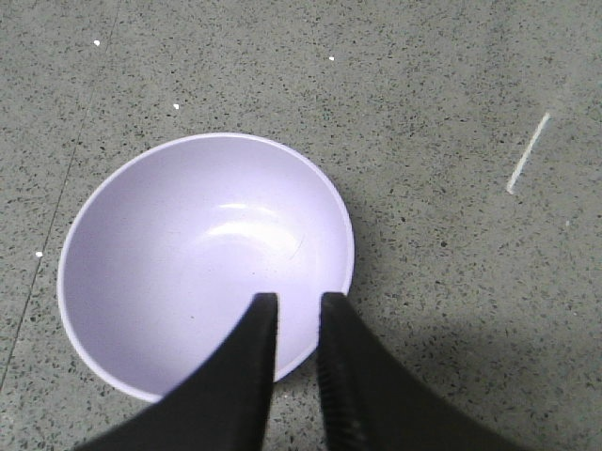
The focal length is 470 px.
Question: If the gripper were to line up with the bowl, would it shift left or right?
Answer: left

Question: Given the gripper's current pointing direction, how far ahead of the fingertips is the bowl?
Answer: 145 millimetres

